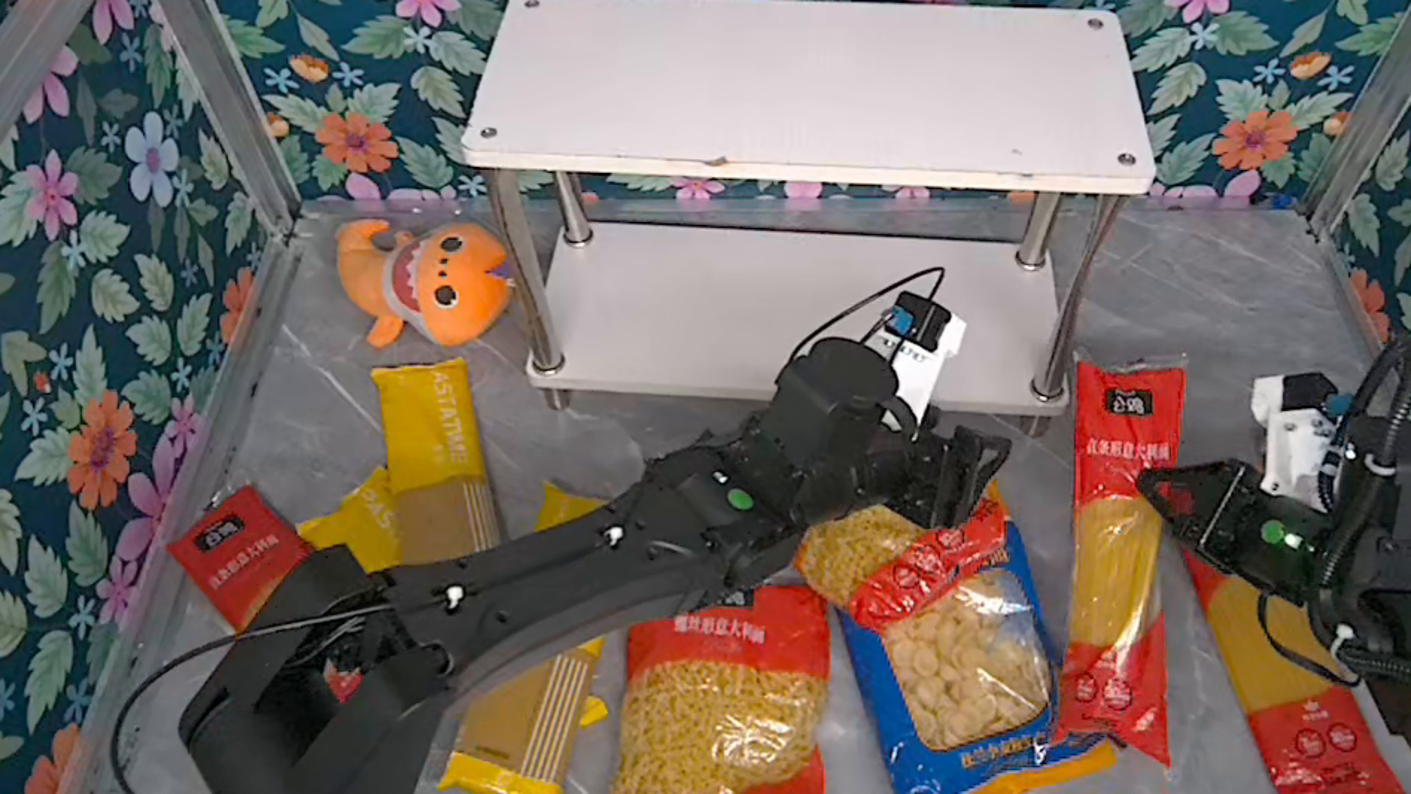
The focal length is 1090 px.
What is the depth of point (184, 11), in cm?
104.3
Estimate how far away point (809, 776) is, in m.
0.823
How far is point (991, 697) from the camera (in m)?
0.846
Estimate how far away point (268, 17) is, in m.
1.084
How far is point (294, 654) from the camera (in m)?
0.501
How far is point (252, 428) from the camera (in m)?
1.063
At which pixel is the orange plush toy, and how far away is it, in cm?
(452, 282), 105.8 cm
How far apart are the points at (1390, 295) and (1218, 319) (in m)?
0.195
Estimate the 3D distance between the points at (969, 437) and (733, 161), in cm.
25.3
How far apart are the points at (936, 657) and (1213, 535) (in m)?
0.254
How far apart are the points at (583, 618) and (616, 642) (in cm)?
39.9
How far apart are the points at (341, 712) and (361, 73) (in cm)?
83.3
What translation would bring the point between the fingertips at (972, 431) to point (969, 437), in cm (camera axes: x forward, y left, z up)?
-8.8, 2.0, 0.6
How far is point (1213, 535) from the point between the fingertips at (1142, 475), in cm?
10.9
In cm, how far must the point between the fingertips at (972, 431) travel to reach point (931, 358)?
11.3
